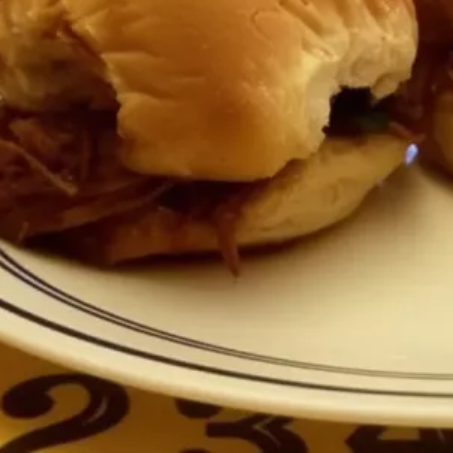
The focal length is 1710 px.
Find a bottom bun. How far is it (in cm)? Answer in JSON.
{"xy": [260, 213], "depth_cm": 35.1}
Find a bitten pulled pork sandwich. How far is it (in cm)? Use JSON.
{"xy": [192, 81], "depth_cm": 33.7}
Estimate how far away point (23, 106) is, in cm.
37.5
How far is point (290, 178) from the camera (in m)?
0.36
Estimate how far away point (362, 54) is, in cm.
36.5
